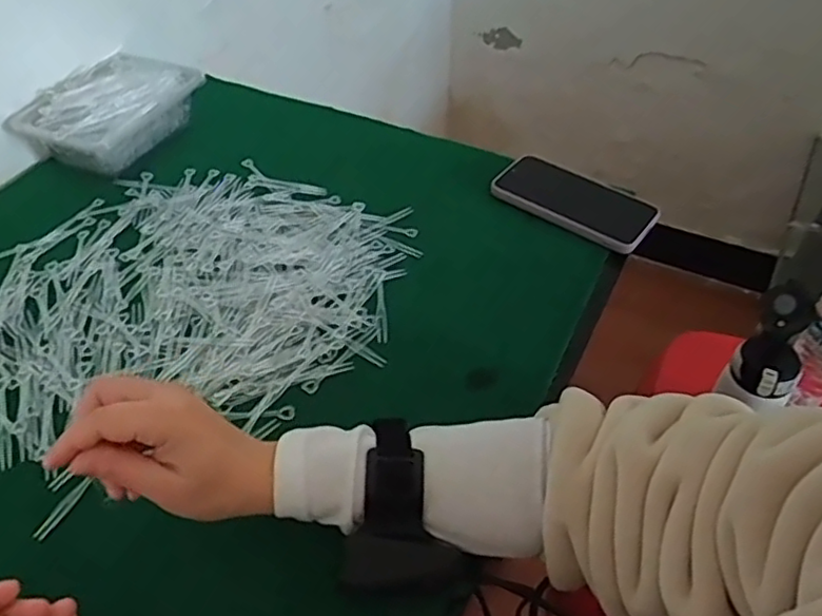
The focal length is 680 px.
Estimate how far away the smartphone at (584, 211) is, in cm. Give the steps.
Edges: (503, 170), (646, 234)
Physical size parallel to the image plane ≈ 15.8 cm
Size in the image = √((646 − 503)² + (234 − 170)²) = 157 px
Distance from the camera = focal length × physical size ÷ size in the image = 680 × 15.8 ÷ 157 = 68.4 cm
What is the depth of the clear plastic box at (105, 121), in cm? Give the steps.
Edges: (4, 126), (204, 78)
Physical size parallel to the image plane ≈ 22.9 cm
Size in the image = √((204 − 4)² + (126 − 78)²) = 206 px
Distance from the camera = focal length × physical size ÷ size in the image = 680 × 22.9 ÷ 206 = 75.6 cm
